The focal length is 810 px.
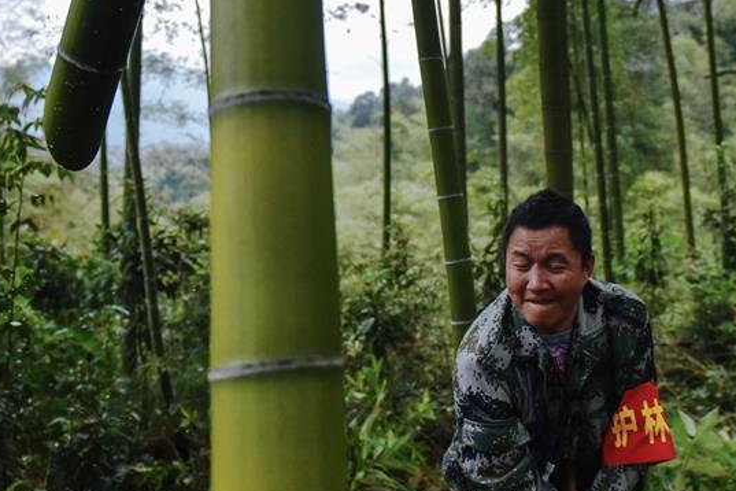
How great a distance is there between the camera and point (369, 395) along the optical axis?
14.9ft

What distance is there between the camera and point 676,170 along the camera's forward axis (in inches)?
645

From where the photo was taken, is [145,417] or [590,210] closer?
[145,417]

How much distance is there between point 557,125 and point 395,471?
1.90 m

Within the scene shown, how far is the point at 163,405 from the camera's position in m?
4.41

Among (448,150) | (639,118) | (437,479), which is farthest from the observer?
(639,118)

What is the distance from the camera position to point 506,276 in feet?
5.41

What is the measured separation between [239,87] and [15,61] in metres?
13.7

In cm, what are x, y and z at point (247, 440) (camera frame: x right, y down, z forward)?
(-9, 14, 60)

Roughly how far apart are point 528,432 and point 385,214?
19.6 ft

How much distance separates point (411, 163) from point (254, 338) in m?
18.2

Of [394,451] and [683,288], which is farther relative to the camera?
[683,288]

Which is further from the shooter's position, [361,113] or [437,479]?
[361,113]

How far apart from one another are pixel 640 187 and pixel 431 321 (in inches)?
181

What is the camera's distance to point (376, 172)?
17631mm

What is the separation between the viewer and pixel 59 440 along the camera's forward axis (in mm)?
3370

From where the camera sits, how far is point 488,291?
5.15 metres

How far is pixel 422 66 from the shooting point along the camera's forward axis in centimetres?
245

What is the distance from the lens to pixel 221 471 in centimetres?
61

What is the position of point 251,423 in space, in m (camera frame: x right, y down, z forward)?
(-0.09, 0.13, 0.60)

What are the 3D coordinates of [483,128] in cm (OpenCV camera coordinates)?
(280, -285, 1969)

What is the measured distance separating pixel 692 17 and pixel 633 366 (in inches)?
1009

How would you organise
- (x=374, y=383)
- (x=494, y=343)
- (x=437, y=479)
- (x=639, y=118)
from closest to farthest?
(x=494, y=343), (x=437, y=479), (x=374, y=383), (x=639, y=118)
